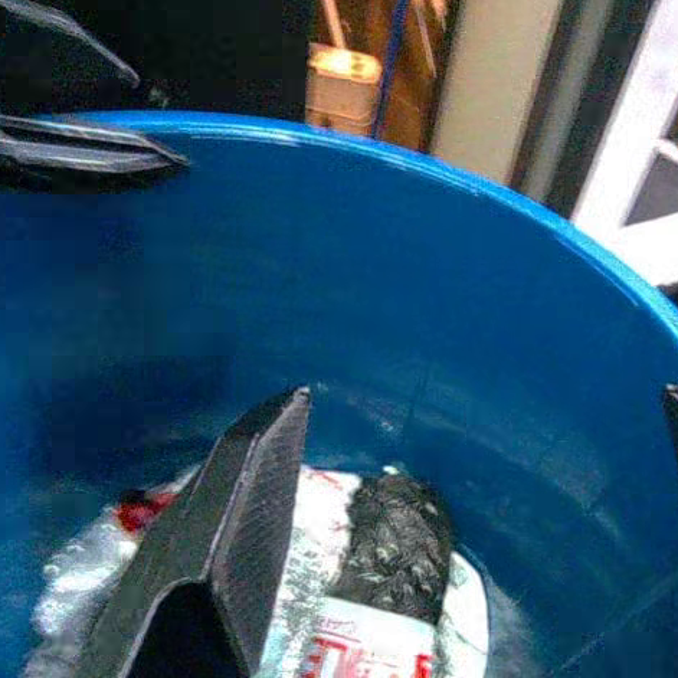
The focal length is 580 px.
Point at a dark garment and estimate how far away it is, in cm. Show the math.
Position in the image: (390, 547)
Opposite edges: (382, 609), (415, 479)
Size in pixels = sqrt((415 - 382)^2 + (609 - 479)^2) = 134 px
True size ≈ 7.4 cm
Depth = focal length * true size / size in pixels = 580 * 7.4 / 134 = 32.0 cm
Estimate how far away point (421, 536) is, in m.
0.32
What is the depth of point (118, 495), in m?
0.31
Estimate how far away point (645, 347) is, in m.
0.22
